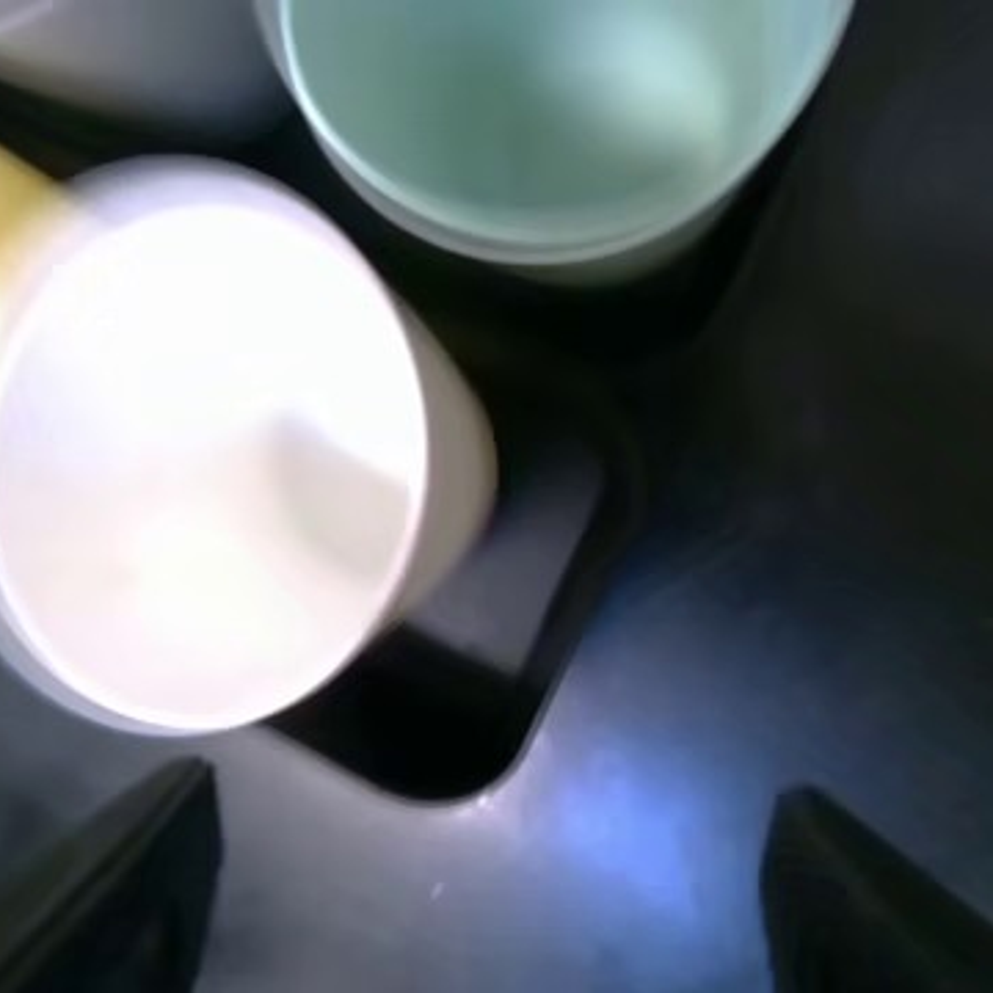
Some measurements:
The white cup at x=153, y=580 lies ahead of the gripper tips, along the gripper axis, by 5.0cm.
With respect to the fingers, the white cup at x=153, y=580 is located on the left.
